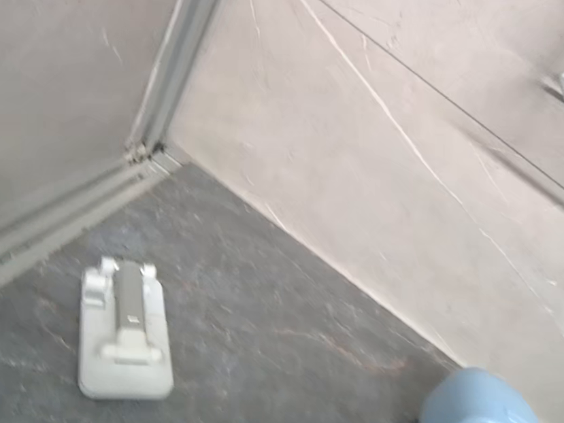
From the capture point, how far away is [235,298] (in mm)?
448

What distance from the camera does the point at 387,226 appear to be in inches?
22.74

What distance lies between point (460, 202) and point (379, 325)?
0.539 feet

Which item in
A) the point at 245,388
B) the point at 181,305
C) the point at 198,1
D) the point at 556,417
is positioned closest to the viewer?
the point at 245,388

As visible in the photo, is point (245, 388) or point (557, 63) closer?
point (245, 388)

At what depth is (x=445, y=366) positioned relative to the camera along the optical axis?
54.3cm

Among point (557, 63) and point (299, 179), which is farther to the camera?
point (299, 179)

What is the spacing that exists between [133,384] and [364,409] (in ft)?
0.736

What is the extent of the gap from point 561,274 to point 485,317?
9.8 centimetres

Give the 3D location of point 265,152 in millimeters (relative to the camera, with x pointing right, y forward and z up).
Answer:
(-21, 600, 68)

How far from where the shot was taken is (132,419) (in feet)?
1.010

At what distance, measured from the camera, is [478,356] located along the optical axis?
592 mm

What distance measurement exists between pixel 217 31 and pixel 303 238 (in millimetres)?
261

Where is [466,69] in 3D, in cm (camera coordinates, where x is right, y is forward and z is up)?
(19.1, 49.2, 13.4)

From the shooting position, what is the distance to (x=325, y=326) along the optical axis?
1.591 ft

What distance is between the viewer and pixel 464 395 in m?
0.386

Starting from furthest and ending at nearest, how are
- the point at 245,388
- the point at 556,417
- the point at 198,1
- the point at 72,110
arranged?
the point at 556,417 → the point at 198,1 → the point at 72,110 → the point at 245,388

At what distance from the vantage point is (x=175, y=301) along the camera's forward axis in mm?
408

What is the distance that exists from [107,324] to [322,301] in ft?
0.830

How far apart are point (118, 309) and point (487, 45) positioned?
423 millimetres

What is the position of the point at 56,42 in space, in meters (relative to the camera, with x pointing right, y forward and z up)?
(-0.184, 0.389, 0.126)

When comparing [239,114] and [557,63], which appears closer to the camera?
[557,63]

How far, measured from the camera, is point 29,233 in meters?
0.409
